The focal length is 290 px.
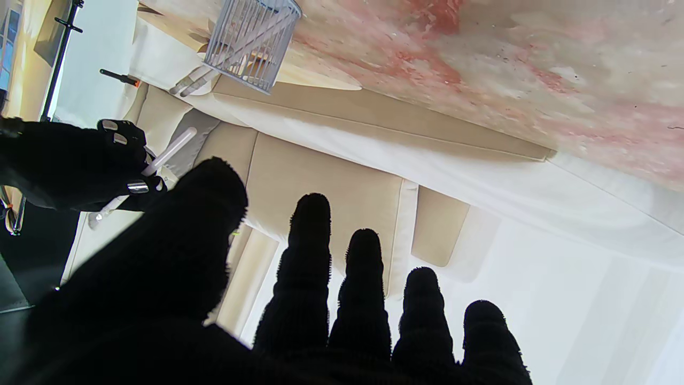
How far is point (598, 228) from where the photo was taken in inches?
16.57

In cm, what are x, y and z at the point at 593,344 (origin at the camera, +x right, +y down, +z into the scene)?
(34.7, 20.7, 40.3)

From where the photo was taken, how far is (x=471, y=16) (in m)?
0.208

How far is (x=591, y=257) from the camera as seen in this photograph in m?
0.419

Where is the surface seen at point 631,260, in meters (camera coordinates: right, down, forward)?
(0.398, 0.088, 0.401)

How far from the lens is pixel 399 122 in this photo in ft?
1.848

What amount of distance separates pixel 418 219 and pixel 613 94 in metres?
0.333

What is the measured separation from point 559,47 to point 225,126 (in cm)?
75.9

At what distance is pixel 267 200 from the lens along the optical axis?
69.2cm

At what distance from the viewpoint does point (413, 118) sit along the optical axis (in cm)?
55.2

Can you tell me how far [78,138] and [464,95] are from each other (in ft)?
1.457

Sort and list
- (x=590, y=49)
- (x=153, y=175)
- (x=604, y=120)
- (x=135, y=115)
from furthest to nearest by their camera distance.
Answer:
(x=135, y=115) → (x=153, y=175) → (x=604, y=120) → (x=590, y=49)

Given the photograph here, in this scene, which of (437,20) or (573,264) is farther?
(573,264)

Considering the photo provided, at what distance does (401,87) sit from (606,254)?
0.392 metres

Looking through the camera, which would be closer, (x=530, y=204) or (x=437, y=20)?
(x=437, y=20)

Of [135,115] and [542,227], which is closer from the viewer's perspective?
[542,227]

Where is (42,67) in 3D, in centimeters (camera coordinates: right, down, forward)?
(-133.7, -57.1, 125.7)

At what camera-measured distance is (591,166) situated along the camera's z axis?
431 mm

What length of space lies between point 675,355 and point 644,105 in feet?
1.225

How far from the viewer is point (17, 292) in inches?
123.94

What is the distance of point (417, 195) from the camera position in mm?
534

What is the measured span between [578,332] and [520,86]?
0.364m

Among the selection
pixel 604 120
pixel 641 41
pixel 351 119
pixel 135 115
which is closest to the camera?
pixel 641 41
